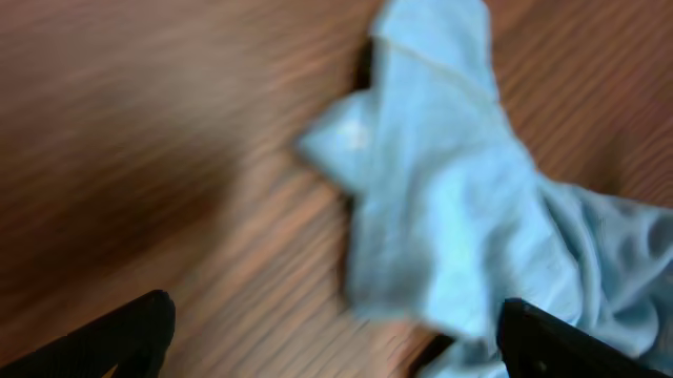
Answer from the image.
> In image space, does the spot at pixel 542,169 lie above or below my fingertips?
above
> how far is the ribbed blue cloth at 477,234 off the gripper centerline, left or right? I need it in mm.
59 mm to the right
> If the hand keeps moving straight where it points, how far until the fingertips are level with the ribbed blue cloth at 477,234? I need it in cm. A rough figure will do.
about 5 cm
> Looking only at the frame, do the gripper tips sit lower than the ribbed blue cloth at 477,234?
yes
